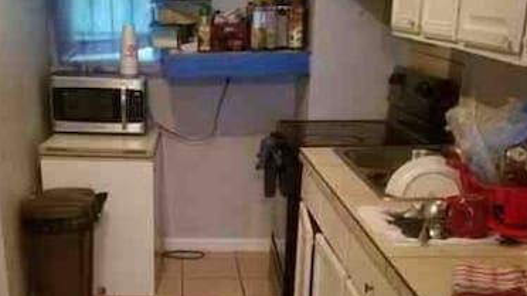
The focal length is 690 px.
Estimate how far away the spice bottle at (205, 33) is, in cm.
349.4
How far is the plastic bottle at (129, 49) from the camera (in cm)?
357.6
